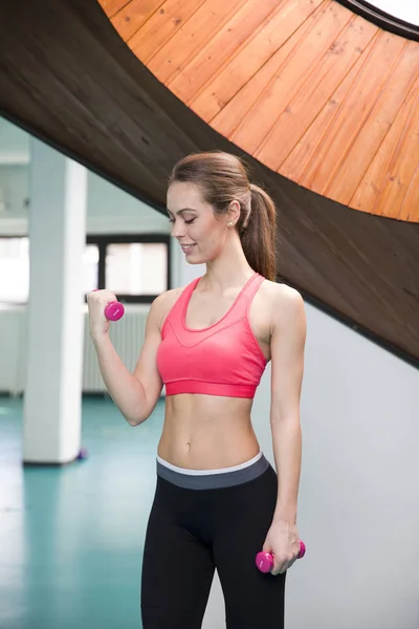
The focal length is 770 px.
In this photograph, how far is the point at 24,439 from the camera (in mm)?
5969

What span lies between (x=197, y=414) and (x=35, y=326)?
15.3 feet

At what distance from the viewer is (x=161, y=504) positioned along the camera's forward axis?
154 centimetres

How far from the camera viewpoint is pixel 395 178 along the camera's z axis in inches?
86.7

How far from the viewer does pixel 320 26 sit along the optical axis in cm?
229

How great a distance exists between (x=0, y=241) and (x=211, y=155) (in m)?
9.29

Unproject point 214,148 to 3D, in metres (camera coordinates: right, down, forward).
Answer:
(0.01, -0.49, 2.28)

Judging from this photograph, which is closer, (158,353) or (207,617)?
(158,353)

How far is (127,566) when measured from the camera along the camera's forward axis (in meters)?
3.75

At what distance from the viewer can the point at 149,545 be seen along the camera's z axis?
154cm

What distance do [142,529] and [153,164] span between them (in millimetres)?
2391

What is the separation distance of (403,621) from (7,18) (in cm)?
241

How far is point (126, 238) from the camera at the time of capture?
10.1m

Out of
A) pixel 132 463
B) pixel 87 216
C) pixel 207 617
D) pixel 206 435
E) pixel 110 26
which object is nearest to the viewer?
pixel 206 435

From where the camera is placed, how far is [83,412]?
8.69m

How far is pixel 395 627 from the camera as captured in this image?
2.76 m

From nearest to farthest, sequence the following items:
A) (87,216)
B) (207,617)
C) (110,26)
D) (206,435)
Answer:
(206,435)
(110,26)
(207,617)
(87,216)

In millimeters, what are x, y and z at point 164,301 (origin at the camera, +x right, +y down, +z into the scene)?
(-98, -29, 1687)

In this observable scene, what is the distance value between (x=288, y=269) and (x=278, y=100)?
0.71 meters

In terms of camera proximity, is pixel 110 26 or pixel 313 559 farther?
pixel 313 559

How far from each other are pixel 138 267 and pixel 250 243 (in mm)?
8549

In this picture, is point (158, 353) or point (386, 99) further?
point (386, 99)

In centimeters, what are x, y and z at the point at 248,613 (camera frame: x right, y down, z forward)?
(8, 57, 147)
